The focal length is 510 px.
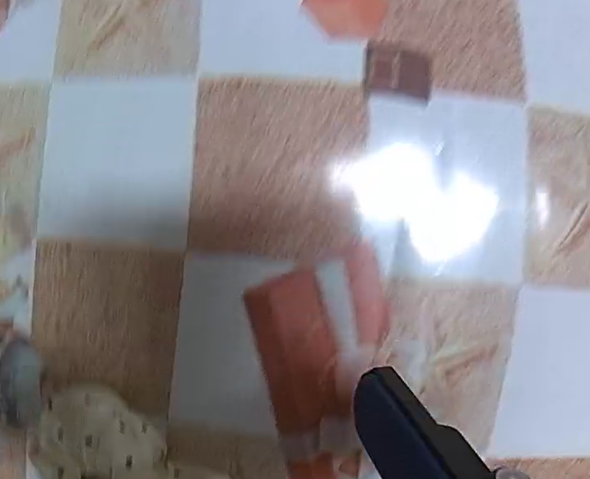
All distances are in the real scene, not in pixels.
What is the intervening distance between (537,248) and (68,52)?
20.0 cm

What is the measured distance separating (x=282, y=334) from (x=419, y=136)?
8.6 cm

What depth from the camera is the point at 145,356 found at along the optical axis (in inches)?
7.19

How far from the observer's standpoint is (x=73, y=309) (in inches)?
7.24

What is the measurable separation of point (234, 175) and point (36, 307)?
97mm

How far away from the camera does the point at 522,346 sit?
176 mm

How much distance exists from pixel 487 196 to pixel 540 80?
0.052 metres

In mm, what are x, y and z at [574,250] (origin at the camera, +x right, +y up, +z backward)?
(110, -4, -175)

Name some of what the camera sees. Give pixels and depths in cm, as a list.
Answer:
- table [319, 163]: 17.9 cm

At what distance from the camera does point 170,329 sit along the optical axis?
18.2cm

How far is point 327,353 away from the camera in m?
0.180

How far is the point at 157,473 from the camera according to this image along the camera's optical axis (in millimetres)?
160

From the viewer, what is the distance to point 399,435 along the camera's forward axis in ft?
0.316

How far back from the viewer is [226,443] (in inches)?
7.16

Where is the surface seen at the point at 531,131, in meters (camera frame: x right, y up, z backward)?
(0.093, 0.038, -0.175)
